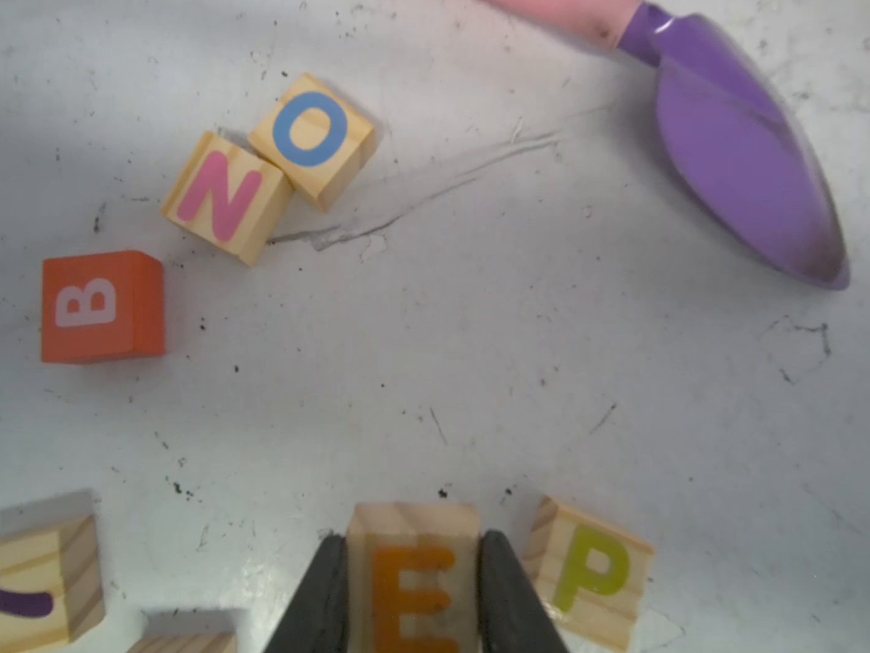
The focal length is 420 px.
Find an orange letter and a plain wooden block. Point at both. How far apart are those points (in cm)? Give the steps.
Orange letter: pixel (394, 602), depth ≈ 8.7 cm
Plain wooden block: pixel (313, 137), depth ≈ 13.5 cm
Gap across the image ≈ 11.4 cm
Depth gap = 13.5 − 8.7 = 4.8 cm
Distance = √(gap across the image² + depth gap²) = √(11.4² + 4.8²) = 12.4 cm
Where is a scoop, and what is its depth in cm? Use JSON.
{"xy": [735, 142], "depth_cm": 12.3}
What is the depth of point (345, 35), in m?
0.155
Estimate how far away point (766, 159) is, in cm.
12.6
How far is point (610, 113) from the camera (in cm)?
15.4
